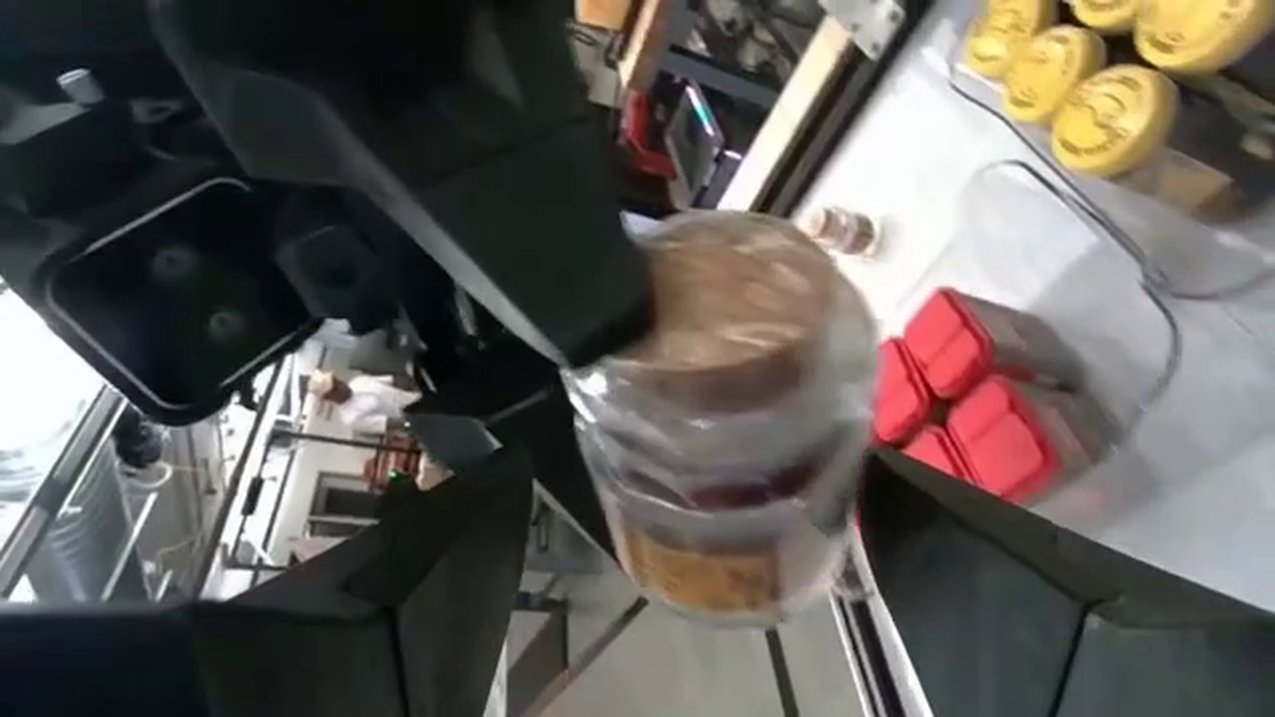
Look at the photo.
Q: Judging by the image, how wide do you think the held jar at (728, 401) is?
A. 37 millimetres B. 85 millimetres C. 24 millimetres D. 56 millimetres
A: A
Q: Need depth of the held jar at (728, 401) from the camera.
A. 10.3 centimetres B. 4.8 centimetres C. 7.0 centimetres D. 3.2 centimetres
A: C
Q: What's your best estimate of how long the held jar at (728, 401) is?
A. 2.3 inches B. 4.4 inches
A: A
